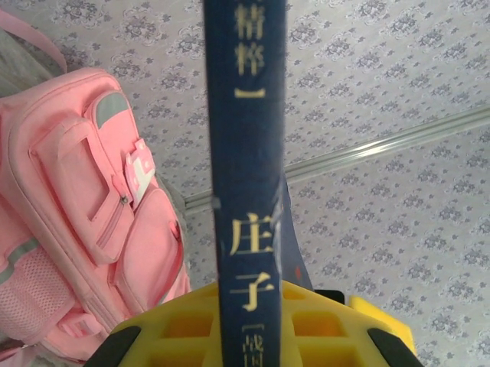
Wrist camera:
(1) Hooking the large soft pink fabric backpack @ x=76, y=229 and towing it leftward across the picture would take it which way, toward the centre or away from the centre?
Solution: away from the centre
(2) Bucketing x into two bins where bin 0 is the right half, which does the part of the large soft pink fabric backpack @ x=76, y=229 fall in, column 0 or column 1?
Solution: column 1
